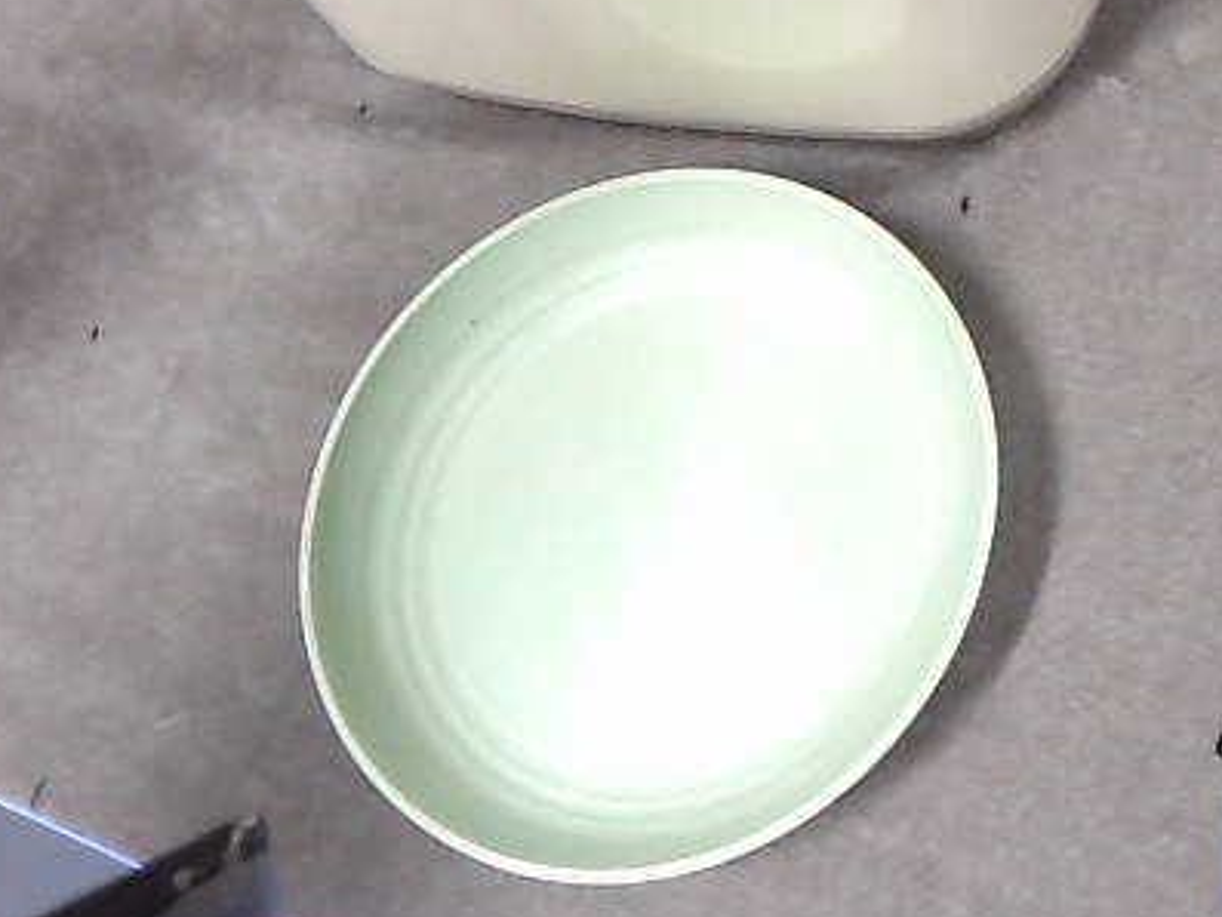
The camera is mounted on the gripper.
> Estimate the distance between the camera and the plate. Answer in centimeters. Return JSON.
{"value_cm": 38}
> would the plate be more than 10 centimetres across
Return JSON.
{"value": true}
